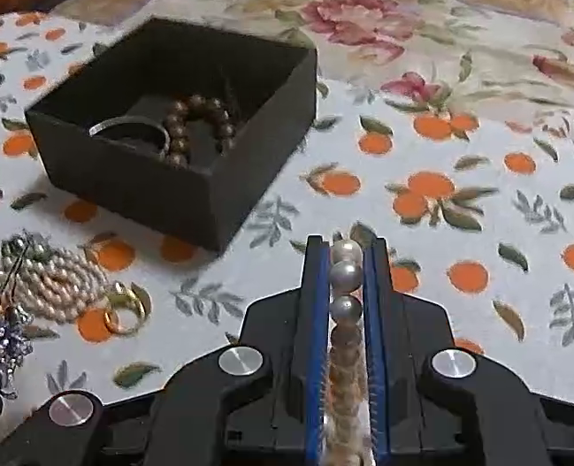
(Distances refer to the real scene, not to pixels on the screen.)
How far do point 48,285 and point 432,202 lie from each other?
216 mm

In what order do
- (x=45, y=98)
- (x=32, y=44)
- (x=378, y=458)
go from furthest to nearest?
(x=32, y=44) → (x=45, y=98) → (x=378, y=458)

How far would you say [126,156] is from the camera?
0.840 ft

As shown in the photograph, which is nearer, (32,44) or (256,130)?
(256,130)

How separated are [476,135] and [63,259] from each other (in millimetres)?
265

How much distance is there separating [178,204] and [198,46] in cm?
13.8

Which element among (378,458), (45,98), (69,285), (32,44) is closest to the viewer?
(378,458)

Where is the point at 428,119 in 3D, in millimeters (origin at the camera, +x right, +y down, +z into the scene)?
(95, -75, 352)

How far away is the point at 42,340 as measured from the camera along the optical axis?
0.246m

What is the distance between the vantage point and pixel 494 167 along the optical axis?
0.320 metres

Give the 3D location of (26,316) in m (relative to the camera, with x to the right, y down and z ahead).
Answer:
(-0.132, 0.047, 0.254)

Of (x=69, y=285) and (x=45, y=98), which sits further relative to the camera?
(x=45, y=98)

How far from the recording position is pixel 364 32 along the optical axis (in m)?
1.052

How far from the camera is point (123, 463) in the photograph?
7.3cm

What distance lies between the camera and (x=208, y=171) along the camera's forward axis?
241 millimetres

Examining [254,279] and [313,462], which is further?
[254,279]

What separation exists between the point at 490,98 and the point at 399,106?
59.7 centimetres

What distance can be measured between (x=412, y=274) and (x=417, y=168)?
0.082 meters

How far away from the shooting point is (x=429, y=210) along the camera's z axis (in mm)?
300

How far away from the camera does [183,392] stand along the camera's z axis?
0.078m

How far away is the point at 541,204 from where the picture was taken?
29.8cm

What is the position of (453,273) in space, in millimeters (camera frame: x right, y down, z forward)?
(83, 22, 269)

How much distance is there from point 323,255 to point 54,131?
21.6 centimetres
